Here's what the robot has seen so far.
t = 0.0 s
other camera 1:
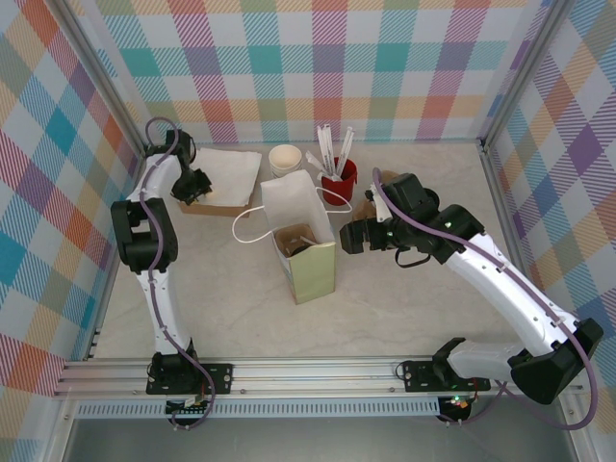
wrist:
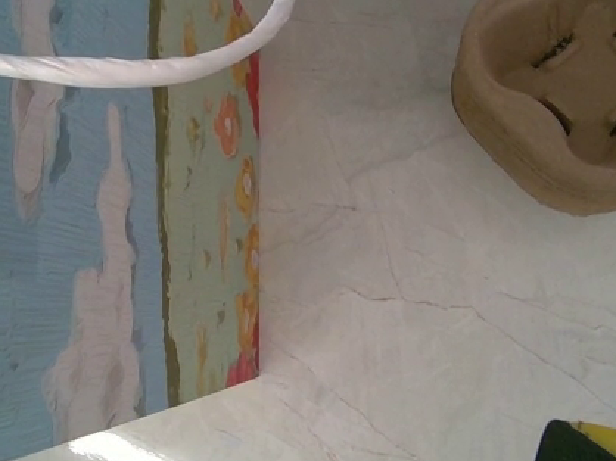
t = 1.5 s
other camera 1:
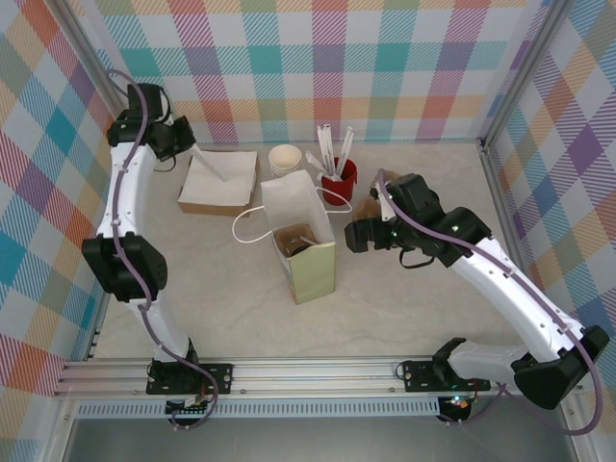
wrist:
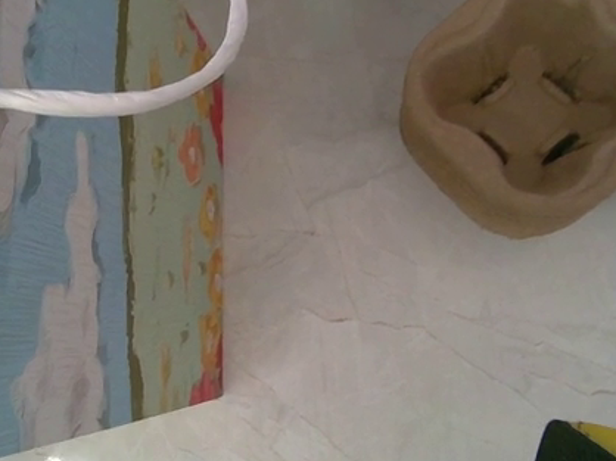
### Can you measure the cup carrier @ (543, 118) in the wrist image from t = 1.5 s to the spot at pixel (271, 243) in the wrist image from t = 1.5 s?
~0.161 metres.

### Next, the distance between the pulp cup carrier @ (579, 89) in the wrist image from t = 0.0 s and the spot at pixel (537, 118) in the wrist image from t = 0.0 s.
~0.053 metres.

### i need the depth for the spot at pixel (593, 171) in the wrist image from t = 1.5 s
~0.254 metres.

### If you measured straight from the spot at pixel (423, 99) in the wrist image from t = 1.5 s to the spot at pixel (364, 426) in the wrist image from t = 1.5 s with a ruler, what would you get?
~0.180 metres.

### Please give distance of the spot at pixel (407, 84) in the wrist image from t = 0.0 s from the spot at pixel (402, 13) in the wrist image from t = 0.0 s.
~0.044 metres.

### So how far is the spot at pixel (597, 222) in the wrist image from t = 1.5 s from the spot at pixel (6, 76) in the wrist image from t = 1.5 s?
~0.304 metres.

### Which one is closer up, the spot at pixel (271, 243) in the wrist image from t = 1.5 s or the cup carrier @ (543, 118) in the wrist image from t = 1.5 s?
The cup carrier @ (543, 118) in the wrist image from t = 1.5 s.

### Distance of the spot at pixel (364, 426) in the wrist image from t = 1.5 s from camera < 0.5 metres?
Yes.

